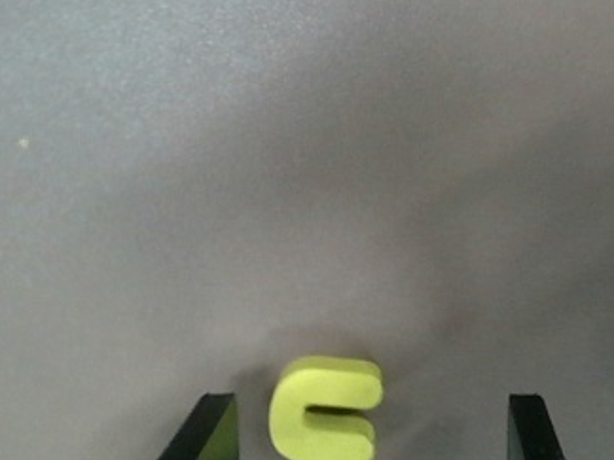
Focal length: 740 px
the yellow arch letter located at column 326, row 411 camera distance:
17.8 cm
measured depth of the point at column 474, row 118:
16.0 cm
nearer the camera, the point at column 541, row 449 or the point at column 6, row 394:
the point at column 541, row 449
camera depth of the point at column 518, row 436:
13.9 cm
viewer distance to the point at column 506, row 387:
17.4 cm
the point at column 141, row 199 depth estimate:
16.8 cm
